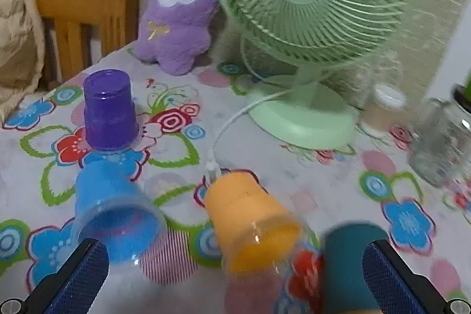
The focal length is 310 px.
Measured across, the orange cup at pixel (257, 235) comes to six centimetres.
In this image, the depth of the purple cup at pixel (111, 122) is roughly thirty-one centimetres.
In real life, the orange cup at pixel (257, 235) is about nine centimetres long.
